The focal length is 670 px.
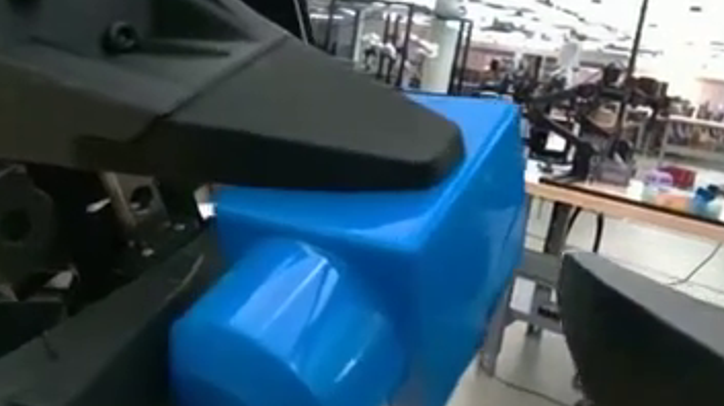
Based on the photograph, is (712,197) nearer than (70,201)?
No

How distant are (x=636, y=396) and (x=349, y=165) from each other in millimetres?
47

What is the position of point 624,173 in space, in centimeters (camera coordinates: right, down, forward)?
(107.4, -12.6, 278.8)

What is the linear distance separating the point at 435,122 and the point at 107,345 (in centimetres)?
5.0

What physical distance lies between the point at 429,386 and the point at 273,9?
0.14 meters

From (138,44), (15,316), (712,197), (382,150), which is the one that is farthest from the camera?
(712,197)

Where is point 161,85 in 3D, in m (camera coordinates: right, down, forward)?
(-0.031, -0.018, 0.098)

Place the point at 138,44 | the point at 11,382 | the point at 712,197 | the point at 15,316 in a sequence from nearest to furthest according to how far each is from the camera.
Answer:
the point at 11,382 < the point at 138,44 < the point at 15,316 < the point at 712,197

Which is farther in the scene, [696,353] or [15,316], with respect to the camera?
[15,316]

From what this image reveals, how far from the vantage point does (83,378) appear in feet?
0.21

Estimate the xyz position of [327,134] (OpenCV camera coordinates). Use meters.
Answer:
(-0.005, -0.009, 0.090)

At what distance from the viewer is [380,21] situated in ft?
18.43

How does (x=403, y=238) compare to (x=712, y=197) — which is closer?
(x=403, y=238)

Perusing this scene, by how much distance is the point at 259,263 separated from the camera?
0.270 feet

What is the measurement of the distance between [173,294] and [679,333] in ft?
0.20

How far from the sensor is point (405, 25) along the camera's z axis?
5642mm

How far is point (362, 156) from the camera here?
0.285ft

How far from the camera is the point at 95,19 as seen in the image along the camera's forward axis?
0.11m

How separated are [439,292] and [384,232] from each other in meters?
0.01

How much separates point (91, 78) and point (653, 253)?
3035 mm

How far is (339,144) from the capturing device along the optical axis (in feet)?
0.29

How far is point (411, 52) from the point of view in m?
5.77

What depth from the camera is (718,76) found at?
4.31m
